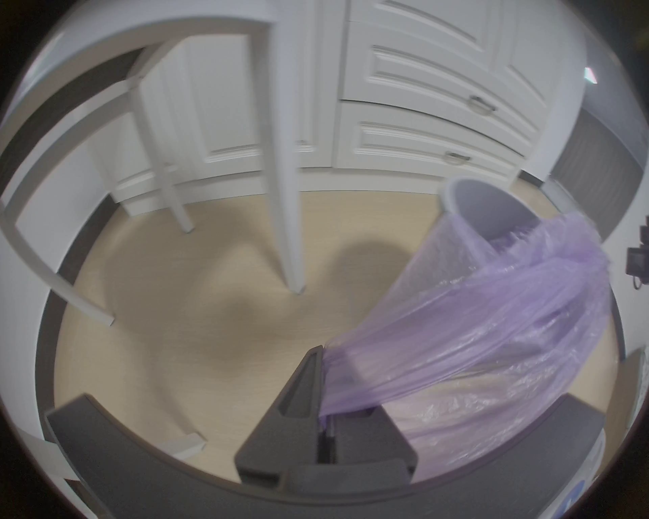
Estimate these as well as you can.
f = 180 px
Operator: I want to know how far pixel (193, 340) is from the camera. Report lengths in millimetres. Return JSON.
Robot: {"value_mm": 258}
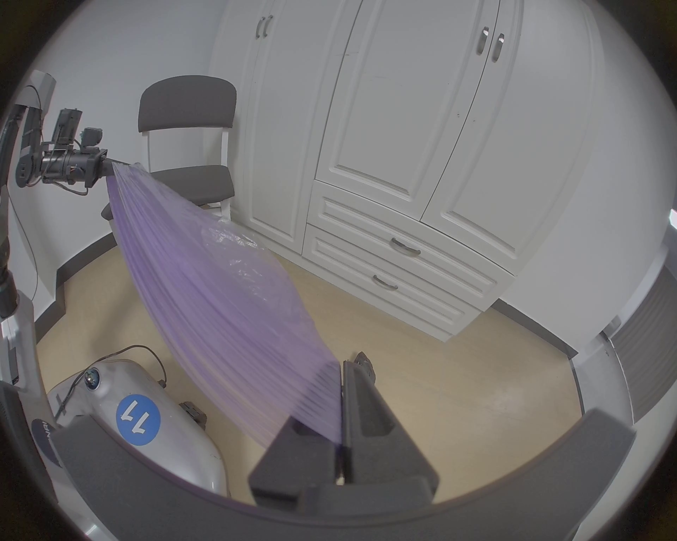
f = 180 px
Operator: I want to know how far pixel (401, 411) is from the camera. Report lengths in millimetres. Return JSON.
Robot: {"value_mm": 500}
